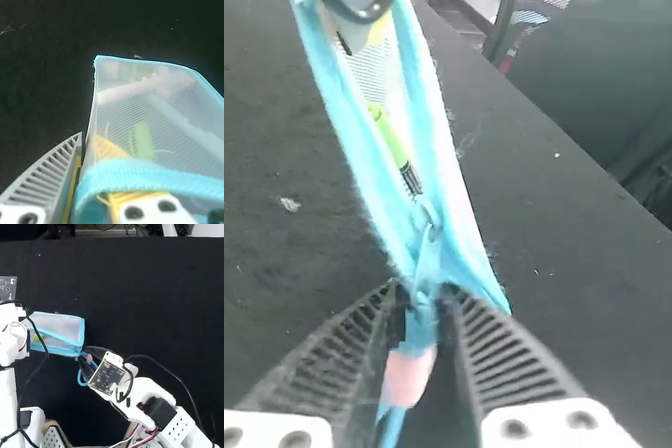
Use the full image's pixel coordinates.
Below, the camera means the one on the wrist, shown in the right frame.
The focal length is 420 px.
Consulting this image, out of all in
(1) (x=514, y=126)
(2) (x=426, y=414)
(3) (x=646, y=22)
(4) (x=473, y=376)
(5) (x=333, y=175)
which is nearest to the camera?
(4) (x=473, y=376)

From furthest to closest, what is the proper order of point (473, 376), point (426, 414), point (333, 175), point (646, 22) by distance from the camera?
1. point (646, 22)
2. point (333, 175)
3. point (426, 414)
4. point (473, 376)

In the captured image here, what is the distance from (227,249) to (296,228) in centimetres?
4.2

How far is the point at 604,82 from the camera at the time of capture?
71.2 centimetres

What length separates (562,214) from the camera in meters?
0.38

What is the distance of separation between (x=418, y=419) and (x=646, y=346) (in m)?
0.19

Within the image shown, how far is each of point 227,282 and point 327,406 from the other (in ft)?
0.61

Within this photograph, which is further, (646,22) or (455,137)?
(646,22)

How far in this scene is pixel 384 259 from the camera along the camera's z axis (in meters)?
0.28

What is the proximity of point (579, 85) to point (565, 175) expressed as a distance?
1.263 ft

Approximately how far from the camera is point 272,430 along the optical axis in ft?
0.23

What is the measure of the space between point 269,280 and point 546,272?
0.20m

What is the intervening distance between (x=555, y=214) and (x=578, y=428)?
0.31 metres

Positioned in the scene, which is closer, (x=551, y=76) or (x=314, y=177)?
(x=314, y=177)

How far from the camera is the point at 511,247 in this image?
334mm

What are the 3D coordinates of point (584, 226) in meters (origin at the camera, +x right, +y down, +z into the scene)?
(0.122, 0.002, 0.382)

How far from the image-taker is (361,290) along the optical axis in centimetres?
26.3

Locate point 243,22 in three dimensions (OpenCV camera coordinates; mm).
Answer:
(-192, -188, 392)

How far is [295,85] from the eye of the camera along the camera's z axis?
362 millimetres

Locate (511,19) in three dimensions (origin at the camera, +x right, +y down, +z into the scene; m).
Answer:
(0.120, -0.383, 0.797)

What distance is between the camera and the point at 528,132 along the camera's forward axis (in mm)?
449

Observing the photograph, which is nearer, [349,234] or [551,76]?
[349,234]

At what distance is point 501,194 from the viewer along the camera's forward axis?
14.57 inches
